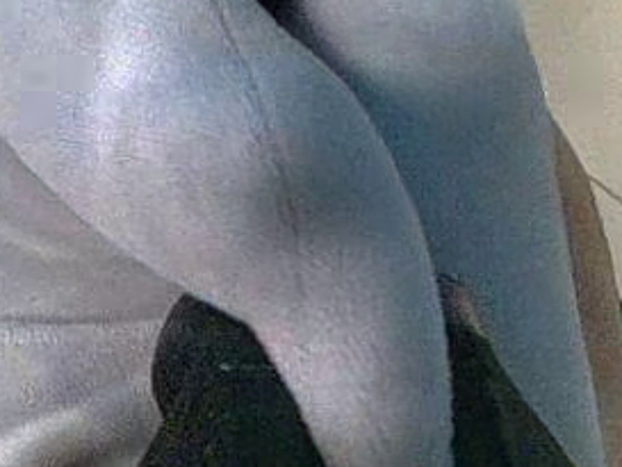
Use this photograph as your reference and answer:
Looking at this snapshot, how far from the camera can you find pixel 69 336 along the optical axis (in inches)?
4.62

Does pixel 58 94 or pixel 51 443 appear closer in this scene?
pixel 58 94

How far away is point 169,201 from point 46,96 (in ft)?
0.050

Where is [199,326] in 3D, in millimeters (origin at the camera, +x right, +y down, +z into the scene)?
(-9, 7, 72)

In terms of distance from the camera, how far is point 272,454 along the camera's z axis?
0.212 feet

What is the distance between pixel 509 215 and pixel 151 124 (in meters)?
0.052

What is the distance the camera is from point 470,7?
9.6cm

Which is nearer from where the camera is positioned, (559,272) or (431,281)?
(431,281)

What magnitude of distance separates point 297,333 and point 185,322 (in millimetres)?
11

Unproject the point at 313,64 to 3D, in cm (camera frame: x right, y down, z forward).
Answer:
(0.0, -1.3, 7.2)

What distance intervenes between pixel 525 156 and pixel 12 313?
0.223 ft

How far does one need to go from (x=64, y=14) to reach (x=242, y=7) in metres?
0.014

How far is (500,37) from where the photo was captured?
0.333 feet

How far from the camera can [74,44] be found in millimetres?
72

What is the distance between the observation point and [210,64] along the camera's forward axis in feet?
0.223

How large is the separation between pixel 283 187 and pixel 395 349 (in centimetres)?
1.4

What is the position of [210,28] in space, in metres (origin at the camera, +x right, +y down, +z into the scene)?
(-0.008, -0.015, 0.069)

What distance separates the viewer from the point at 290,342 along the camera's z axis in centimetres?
6.7

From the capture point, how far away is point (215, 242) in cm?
6.8

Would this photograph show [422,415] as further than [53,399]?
No

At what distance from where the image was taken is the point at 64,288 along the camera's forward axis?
0.369 ft
